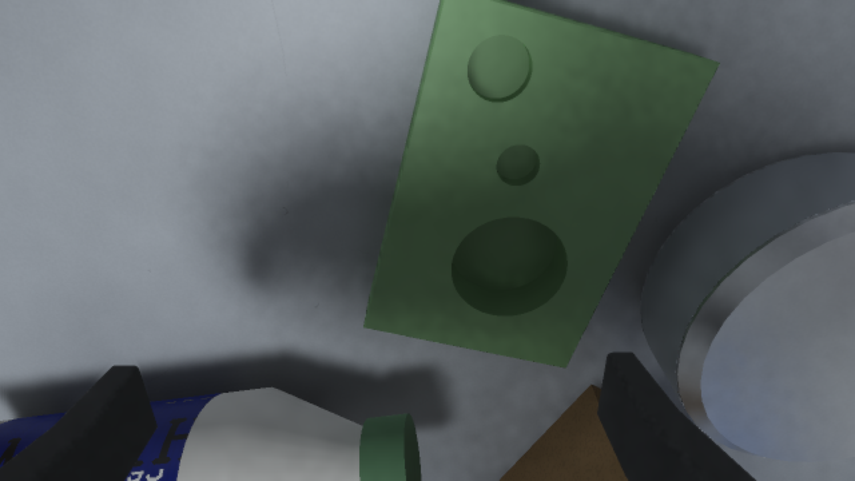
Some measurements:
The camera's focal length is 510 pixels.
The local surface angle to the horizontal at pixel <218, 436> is 79°.
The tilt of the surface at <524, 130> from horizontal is 0°.
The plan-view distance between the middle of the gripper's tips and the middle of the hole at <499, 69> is 7 cm.
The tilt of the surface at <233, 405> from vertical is 13°.
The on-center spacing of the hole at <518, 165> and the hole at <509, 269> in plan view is 3 cm.
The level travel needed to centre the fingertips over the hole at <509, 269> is 4 cm.
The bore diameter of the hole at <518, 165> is 1 cm.
